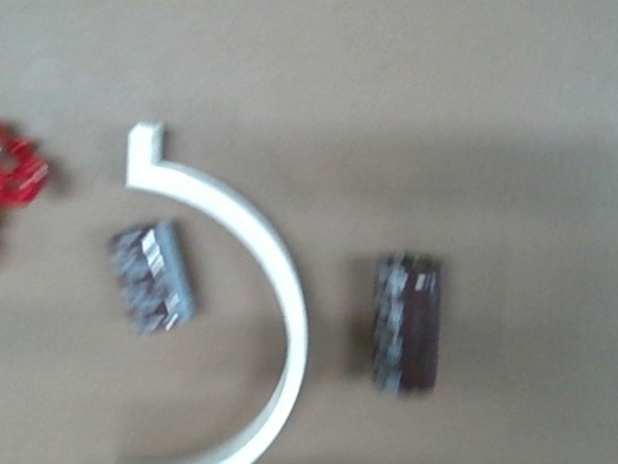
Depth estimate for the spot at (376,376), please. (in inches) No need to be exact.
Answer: approx. 12 in
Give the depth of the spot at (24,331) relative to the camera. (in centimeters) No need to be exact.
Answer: approx. 31 cm
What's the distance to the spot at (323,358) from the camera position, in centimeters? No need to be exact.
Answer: approx. 32 cm
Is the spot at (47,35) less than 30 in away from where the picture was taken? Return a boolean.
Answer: true
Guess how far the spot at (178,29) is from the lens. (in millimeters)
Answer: approx. 296 mm
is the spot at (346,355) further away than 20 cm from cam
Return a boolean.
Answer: true
